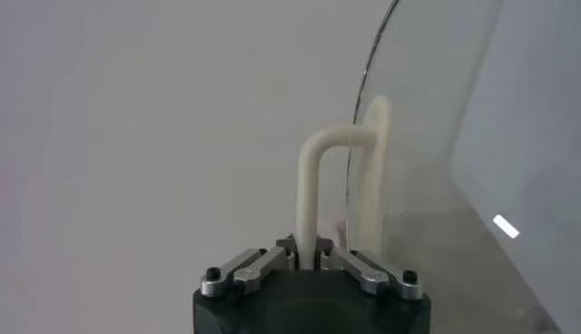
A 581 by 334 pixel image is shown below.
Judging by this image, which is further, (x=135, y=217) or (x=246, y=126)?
(x=135, y=217)

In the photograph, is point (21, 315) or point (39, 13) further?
point (21, 315)

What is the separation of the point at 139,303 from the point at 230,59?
21.56 inches

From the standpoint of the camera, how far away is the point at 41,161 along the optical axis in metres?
0.58

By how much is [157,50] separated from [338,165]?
0.36 m

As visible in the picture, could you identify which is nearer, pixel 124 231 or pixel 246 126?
pixel 246 126

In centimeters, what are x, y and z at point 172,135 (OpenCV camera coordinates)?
(-21.9, -6.0, 54.5)

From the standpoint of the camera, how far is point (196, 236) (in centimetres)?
65.9

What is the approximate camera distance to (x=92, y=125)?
532 millimetres

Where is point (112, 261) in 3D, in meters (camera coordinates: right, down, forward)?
(-0.399, 0.207, 0.657)

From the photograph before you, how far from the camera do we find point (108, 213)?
634mm

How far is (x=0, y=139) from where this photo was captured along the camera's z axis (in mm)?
541

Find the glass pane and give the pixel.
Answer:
[427, 109]

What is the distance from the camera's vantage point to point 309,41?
449 millimetres

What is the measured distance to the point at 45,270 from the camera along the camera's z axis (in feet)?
1.96

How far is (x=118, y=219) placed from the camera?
0.64 metres

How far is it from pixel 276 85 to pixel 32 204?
58.4cm

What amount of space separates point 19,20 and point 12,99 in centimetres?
14.2
